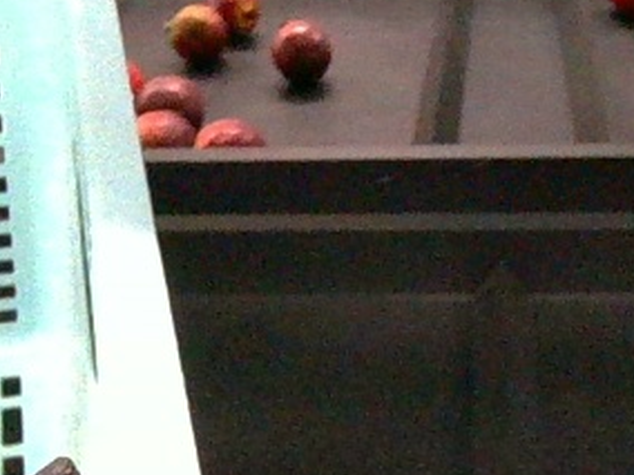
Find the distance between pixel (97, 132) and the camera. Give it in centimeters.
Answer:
Looks like 28.4 cm.
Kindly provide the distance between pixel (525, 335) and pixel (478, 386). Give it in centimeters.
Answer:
I'd say 6.9 cm.
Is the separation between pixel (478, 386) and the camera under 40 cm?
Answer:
No.
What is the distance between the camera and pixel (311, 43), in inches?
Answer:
Looks like 41.1 in.
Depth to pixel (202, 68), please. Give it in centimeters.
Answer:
Roughly 105.4 cm from the viewpoint.
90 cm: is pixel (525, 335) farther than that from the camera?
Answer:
No.
